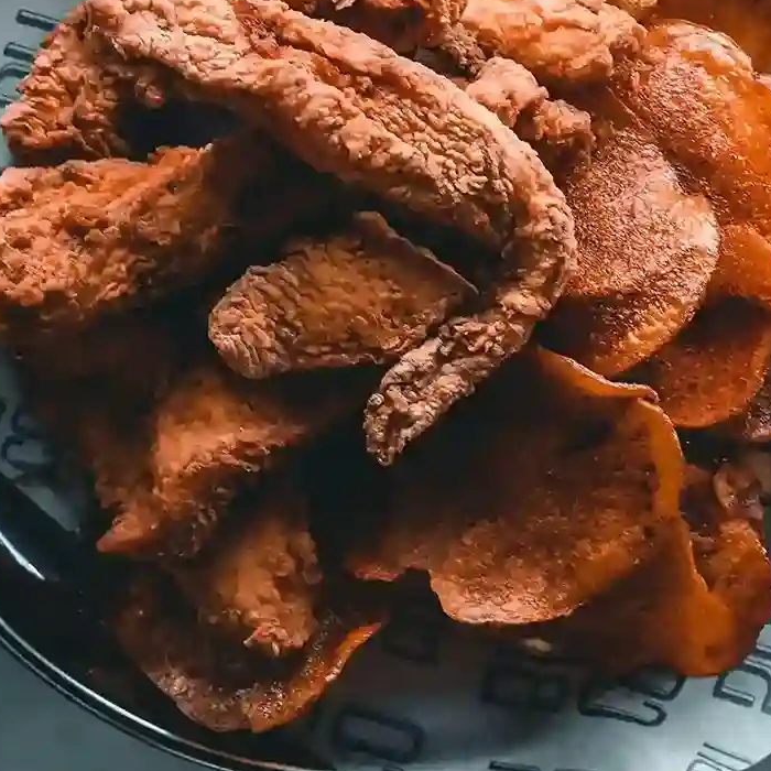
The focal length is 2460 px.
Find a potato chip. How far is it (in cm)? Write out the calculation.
Pixel: (530, 495)
Edges: (367, 578), (666, 420)
Apparent size = sqrt((666 - 367)^2 + (578 - 420)^2) = 338 px
Actual size ≈ 7.2 cm
Depth = focal length * actual size / apparent size = 2460 * 7.2 / 338 = 52.4 cm
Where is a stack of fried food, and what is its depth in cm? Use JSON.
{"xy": [442, 237], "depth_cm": 52.4}
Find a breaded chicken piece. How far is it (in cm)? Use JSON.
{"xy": [371, 152], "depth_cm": 49.5}
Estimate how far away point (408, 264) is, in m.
0.509
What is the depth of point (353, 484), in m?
0.548
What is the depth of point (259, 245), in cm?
52.8
